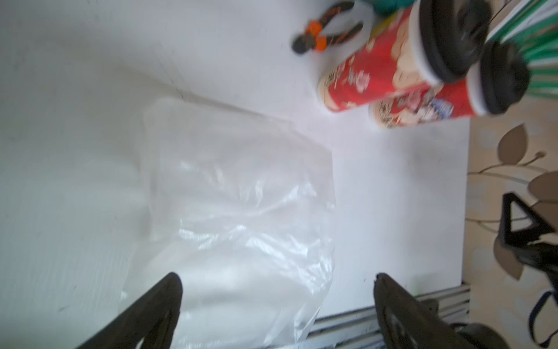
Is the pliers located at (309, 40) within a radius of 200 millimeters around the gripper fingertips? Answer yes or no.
no
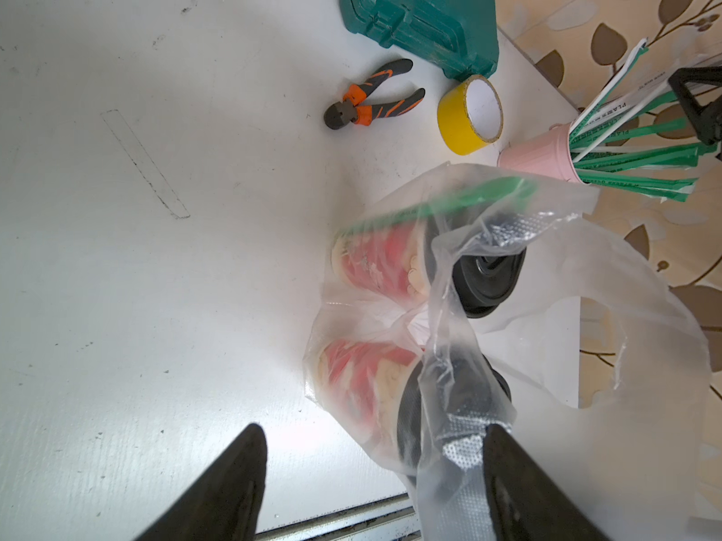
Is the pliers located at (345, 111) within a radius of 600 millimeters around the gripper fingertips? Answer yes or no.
yes
